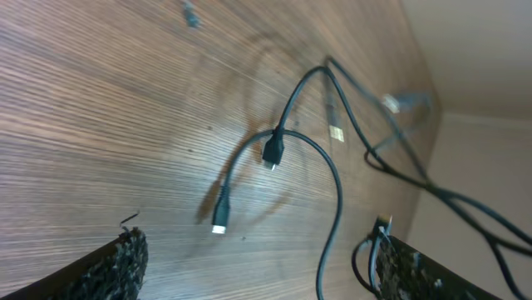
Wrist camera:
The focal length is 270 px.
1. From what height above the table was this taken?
207 mm
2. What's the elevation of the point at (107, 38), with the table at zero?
0 mm
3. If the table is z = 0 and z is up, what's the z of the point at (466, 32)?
92 mm
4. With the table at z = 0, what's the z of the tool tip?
149 mm
